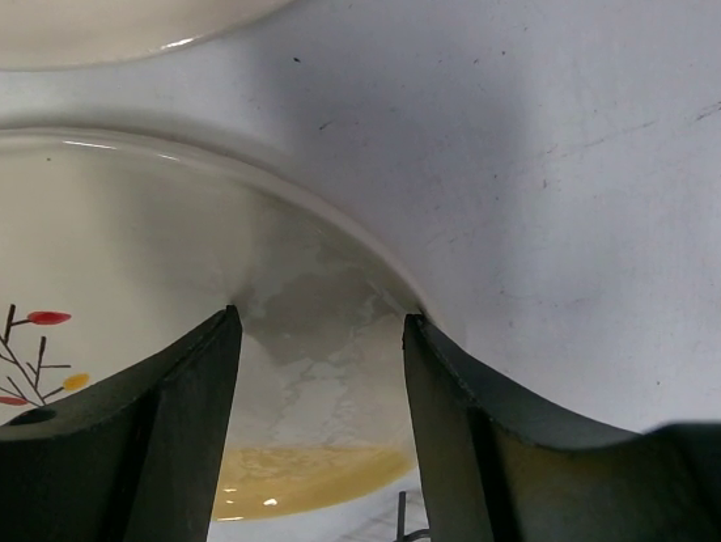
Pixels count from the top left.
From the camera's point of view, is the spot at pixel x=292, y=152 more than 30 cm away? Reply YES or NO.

NO

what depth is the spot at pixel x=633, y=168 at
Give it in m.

0.131 m

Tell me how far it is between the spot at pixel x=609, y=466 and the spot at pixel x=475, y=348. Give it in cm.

13.9 cm

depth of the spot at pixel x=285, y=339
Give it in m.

0.168 m

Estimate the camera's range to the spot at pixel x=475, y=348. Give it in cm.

18.1 cm

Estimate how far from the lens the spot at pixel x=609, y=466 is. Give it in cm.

4.3 cm

